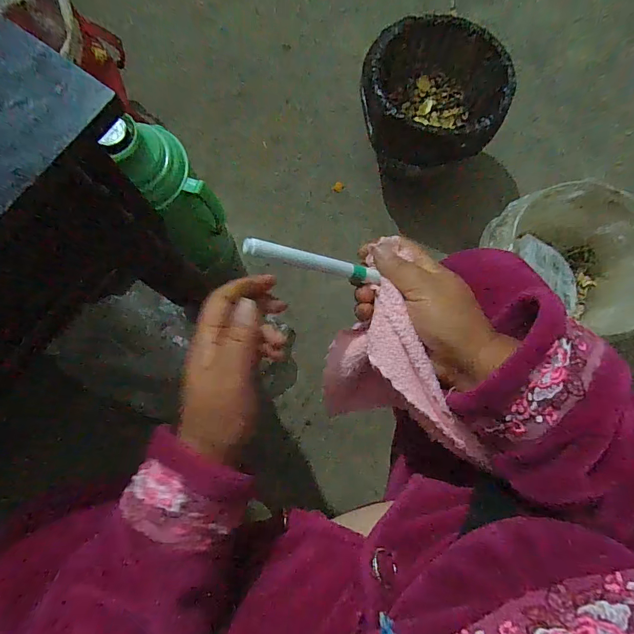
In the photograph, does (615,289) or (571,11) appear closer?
(615,289)

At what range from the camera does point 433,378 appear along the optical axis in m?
0.290

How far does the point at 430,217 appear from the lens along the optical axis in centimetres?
89.3

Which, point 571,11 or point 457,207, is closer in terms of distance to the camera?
point 457,207

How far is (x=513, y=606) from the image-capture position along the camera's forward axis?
176mm

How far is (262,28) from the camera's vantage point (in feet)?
2.971

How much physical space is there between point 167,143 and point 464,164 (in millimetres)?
615

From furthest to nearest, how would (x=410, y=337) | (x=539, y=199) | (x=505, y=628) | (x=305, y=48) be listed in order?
(x=305, y=48) → (x=539, y=199) → (x=410, y=337) → (x=505, y=628)

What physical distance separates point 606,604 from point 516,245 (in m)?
0.555

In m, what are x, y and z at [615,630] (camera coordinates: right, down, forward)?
(0.121, 0.127, 0.157)

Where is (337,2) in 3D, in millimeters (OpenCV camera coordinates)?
(46, -722, 887)

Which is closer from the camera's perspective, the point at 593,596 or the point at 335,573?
the point at 593,596

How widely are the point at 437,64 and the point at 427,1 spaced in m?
0.341

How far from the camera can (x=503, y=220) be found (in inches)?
24.72

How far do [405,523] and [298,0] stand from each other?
3.526 ft

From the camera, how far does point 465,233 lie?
0.891 metres

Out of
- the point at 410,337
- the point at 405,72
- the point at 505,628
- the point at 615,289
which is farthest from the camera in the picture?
the point at 405,72

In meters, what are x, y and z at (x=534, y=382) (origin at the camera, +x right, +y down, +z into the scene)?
(0.140, 0.042, 0.247)

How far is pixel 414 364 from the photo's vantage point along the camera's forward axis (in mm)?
290

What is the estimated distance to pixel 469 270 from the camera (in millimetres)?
362

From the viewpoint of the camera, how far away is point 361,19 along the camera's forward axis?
35.62 inches

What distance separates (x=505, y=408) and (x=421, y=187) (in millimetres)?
720

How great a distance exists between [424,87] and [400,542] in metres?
0.849
